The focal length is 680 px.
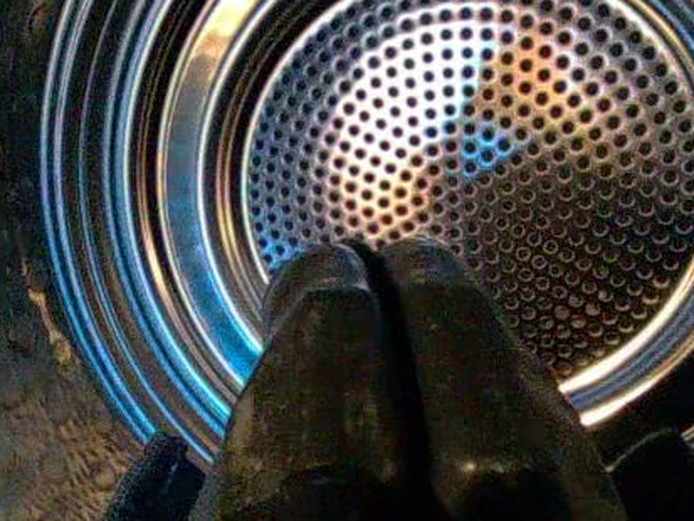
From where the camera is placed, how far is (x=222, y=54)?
487 mm

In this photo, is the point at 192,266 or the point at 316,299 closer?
the point at 316,299

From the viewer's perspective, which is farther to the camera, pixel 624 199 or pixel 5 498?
pixel 624 199

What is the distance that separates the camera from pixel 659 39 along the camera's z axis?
17.62 inches

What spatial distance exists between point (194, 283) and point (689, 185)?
0.35 m

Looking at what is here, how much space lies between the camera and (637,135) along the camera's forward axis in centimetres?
46.7

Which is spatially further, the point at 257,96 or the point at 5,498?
the point at 257,96

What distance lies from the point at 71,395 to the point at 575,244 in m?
0.36

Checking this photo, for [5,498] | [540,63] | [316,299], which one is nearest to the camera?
[316,299]

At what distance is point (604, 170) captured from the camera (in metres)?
0.48

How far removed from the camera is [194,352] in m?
0.51

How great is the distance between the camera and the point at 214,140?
0.51m

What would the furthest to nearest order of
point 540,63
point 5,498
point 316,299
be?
point 540,63
point 5,498
point 316,299

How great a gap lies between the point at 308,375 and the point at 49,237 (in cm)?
43.1

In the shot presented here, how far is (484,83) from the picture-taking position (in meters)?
0.48

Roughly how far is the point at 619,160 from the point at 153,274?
338 millimetres

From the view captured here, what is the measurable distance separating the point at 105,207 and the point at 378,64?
224 mm

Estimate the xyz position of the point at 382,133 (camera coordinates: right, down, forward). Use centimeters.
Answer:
(2.5, -9.4, 50.6)

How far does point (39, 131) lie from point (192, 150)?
11.6 centimetres

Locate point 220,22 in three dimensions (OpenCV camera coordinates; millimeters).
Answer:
(-90, -170, 476)

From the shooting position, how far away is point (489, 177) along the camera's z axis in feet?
1.63

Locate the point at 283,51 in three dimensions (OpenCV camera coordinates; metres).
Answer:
(-0.048, -0.154, 0.497)

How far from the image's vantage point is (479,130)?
1.611 feet
